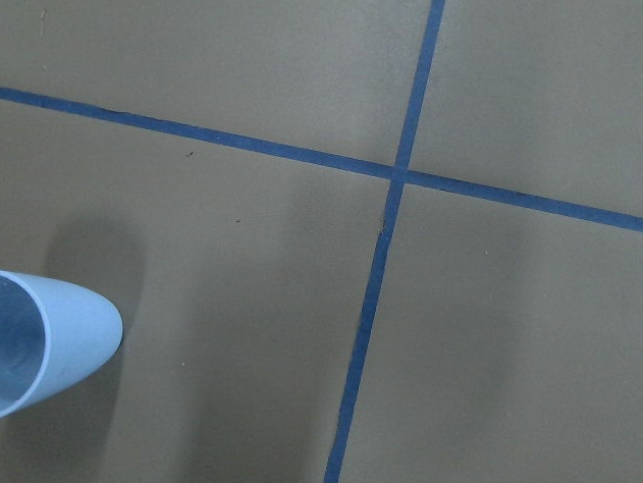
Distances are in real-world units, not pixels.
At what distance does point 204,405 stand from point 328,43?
0.288 meters

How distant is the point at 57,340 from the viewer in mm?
254

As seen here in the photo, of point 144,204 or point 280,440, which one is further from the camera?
point 144,204

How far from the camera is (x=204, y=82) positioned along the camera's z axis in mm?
367

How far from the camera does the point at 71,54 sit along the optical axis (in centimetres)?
37.7

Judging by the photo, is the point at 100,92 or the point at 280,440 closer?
the point at 280,440

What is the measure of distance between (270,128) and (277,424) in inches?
8.61

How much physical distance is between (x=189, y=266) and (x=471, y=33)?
277mm

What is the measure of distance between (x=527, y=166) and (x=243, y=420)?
0.909 ft

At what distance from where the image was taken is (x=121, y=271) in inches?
14.07

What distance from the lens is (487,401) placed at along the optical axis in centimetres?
33.1

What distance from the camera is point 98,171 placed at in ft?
1.200

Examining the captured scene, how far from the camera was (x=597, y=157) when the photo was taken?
342 millimetres

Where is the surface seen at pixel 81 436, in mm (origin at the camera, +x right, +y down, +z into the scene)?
(-177, 144, 347)

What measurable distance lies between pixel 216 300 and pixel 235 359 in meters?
0.046

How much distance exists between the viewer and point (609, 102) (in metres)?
0.345

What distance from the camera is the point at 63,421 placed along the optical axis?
13.76 inches

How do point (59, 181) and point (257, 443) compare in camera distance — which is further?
point (59, 181)

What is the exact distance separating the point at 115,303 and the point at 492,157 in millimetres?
302

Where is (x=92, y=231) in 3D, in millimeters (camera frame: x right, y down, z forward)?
(-176, -7, 361)

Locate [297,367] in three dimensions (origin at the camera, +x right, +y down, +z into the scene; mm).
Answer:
(-18, 91, 342)
